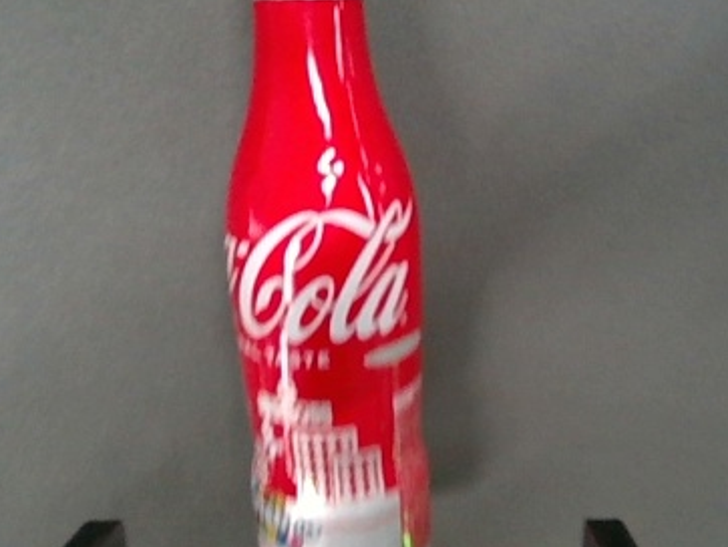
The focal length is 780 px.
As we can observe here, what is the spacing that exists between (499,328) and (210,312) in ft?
0.299

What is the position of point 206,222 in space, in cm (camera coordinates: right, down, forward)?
(-4.7, -1.5, 23.4)

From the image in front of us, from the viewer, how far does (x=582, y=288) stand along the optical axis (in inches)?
9.61

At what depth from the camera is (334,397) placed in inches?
7.78

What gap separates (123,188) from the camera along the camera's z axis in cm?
23.0

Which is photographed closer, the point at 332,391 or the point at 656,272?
the point at 332,391

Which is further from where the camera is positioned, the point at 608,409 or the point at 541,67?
the point at 608,409

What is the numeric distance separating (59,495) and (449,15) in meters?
0.197

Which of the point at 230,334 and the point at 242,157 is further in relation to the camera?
the point at 230,334

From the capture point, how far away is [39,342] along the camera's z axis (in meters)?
0.243

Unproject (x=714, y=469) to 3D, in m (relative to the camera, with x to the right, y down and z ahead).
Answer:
(0.123, 0.069, 0.265)

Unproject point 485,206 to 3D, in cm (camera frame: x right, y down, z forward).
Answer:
(3.7, -2.1, 23.5)

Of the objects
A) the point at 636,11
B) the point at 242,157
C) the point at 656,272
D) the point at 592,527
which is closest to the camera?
the point at 592,527

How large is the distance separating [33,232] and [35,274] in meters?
0.013

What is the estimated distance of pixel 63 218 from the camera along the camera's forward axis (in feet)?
0.762

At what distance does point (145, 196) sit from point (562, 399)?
147 mm

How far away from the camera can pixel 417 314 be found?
0.209m

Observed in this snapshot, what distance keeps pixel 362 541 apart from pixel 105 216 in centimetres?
12.0

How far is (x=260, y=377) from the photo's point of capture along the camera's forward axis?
203mm

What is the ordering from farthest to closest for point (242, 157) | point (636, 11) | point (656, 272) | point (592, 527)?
1. point (656, 272)
2. point (636, 11)
3. point (242, 157)
4. point (592, 527)

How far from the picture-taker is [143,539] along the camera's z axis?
265mm

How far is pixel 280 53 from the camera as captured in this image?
18.4 cm

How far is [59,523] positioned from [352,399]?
12.8 centimetres
